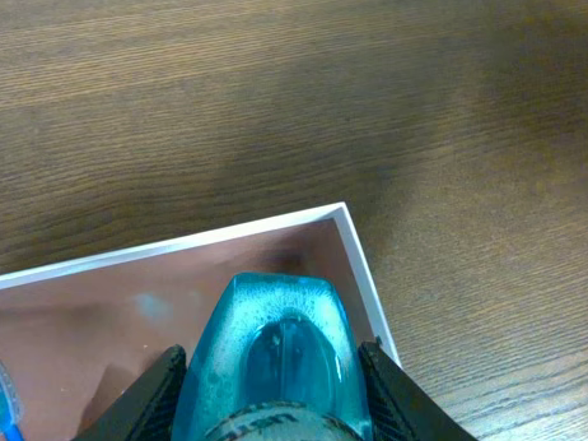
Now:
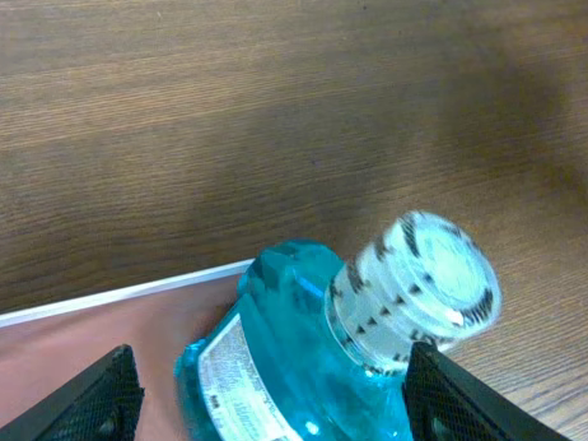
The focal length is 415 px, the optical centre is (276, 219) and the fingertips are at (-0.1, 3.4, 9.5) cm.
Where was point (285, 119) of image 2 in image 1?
[318, 74]
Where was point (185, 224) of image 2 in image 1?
[216, 183]
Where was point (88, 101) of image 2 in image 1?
[112, 54]
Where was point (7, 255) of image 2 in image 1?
[36, 213]
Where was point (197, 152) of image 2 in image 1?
[228, 108]
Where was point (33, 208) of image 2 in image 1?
[61, 165]
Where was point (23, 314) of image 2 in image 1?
[57, 267]
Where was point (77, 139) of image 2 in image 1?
[103, 94]
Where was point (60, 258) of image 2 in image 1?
[90, 215]
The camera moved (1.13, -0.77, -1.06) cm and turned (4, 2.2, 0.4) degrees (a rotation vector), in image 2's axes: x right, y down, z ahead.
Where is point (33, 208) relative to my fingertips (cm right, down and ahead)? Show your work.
Same point in image 1: (61, 165)
Lens distortion: small
Without the rotation = (61, 165) rotated by (-4, -2.2, -0.4) degrees = (42, 195)
Parallax in y = 195 - 208 = -13 px
Pixels from centre = 195 - 219 = -24 px
Depth = (focal length · move down - pixels from centre · move ahead) / parallax = (415 · (-0.77) - (-24) · (-1.06)) / (-13) = (-319.55 - 25.44) / (-13) = -344.99 / (-13) = 26.5 cm
Right of the camera = (x - centre x) · depth / focal length = (33 - 276) · 26.5 / 415 = -15.5 cm
Down from the camera = (y - centre y) · depth / focal length = (208 - 219) · 26.5 / 415 = -0.7 cm
Offset = (right, down, depth) - fingertips = (-15.5, -0.7, 26.5) - (-0.1, 3.4, 9.5) = (-15.4, -4.1, 17.0) cm
Between the fingers? no
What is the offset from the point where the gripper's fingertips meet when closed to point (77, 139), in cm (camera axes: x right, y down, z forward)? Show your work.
Same point in image 1: (103, 94)
Lens distortion: small
Without the rotation = (103, 94) rotated by (-4, -2.2, -0.4) degrees = (87, 124)
Parallax in y = 124 - 139 = -15 px
Pixels from centre = 124 - 219 = -95 px
Depth = (focal length · move down - pixels from centre · move ahead) / parallax = (415 · (-0.77) - (-95) · (-1.06)) / (-15) = (-319.55 - 100.7) / (-15) = -420.25 / (-15) = 28.0 cm
Right of the camera ≈ -13.6 cm
Down from the camera ≈ -5.5 cm
Offset = (right, down, depth) - fingertips = (-13.6, -5.5, 28.0) - (-0.1, 3.4, 9.5) = (-13.5, -8.9, 18.5) cm
Between the fingers? no
